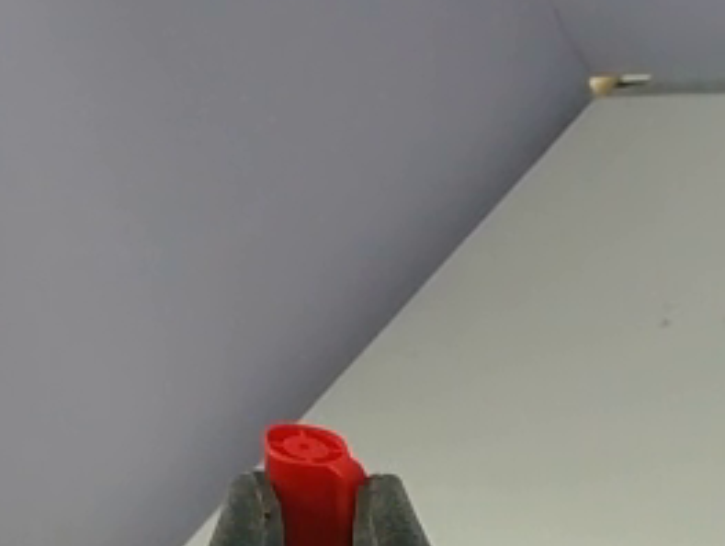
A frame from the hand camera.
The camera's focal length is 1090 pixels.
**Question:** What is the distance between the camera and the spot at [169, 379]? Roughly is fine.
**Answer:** 0.75 meters or so.

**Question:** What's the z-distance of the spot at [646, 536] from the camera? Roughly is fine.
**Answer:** About 0.52 meters from the camera.

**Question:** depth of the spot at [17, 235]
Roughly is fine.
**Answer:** Maybe 0.69 meters.

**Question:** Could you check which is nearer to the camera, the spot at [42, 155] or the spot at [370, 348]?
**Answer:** The closer one is the spot at [42, 155].

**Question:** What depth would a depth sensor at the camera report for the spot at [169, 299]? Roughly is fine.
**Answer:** Estimated at 0.75 meters.

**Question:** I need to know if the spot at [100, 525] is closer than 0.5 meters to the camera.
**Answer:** no

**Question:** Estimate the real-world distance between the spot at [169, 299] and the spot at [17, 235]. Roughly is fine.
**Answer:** They're about 0.11 meters apart.

